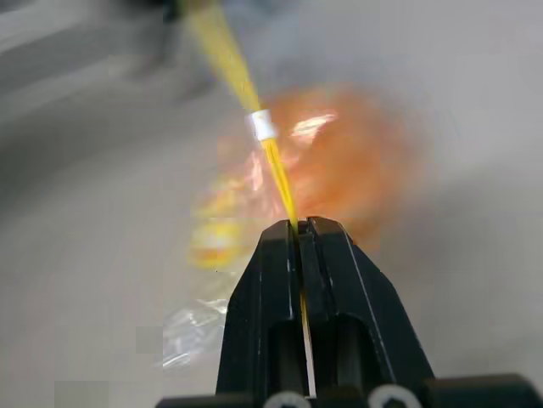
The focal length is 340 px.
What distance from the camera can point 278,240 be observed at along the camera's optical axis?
0.257ft

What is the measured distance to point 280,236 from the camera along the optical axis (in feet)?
0.265

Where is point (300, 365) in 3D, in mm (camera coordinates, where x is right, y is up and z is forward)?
(6, -30, 63)

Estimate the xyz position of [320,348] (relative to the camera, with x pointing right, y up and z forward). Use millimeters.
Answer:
(10, -28, 64)

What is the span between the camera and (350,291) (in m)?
0.064

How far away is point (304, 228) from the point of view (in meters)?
0.089

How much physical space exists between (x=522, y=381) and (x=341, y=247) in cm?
3.7

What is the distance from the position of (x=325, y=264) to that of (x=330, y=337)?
1.4 cm

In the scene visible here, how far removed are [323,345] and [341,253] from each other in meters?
0.019

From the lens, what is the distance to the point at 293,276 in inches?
2.67

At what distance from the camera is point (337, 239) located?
0.077 metres

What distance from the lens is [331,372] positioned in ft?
0.213

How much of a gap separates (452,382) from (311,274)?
1.17 inches

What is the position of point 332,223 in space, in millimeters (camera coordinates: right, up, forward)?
(16, -5, 85)

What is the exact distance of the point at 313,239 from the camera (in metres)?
0.080

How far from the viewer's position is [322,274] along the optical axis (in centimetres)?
6.9
